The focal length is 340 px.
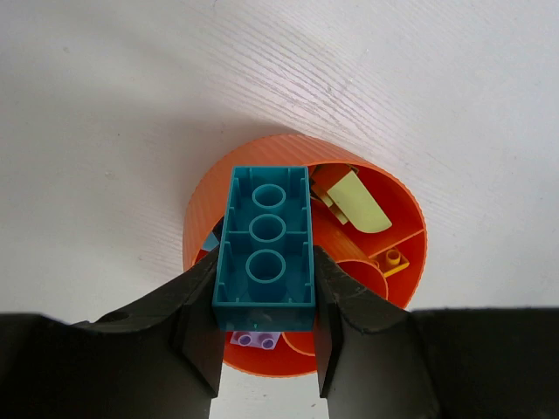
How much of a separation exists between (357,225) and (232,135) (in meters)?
0.111

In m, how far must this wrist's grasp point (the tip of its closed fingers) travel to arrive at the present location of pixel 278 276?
0.037

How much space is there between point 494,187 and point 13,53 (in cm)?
40.8

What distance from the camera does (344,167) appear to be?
196mm

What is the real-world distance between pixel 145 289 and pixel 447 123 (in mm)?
294

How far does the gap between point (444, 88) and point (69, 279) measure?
0.334 m

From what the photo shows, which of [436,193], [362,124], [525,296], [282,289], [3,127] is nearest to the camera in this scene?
[282,289]

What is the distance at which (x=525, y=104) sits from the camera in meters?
0.316

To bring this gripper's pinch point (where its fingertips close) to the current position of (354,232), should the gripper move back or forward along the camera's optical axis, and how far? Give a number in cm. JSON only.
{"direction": "forward", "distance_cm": 7.0}

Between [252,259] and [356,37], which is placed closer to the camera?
[252,259]

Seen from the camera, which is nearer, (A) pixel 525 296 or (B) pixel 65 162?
(B) pixel 65 162

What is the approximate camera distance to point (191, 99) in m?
0.229

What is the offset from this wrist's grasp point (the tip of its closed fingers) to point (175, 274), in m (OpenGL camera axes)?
(-0.081, -0.033, -0.130)

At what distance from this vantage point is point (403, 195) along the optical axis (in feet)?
0.659

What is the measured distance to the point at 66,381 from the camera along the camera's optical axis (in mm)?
41

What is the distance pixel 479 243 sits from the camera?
1.237 feet

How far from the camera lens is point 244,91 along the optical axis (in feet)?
0.777

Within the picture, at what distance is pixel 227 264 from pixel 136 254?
16.6 cm

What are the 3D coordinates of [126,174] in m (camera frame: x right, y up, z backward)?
(-0.108, 0.028, -0.236)

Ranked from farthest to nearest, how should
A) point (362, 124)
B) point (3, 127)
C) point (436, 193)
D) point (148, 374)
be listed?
1. point (436, 193)
2. point (362, 124)
3. point (3, 127)
4. point (148, 374)

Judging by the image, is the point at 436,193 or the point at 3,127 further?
the point at 436,193

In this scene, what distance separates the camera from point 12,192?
0.220 metres

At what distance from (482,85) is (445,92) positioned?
0.038m

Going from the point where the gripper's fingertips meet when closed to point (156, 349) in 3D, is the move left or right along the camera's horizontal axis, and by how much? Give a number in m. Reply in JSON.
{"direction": "left", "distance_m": 0.016}

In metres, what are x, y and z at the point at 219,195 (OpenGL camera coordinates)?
(-0.037, 0.011, -0.203)

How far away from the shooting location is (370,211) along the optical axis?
203 mm

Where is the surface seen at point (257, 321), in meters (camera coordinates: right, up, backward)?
(-0.008, -0.036, -0.113)
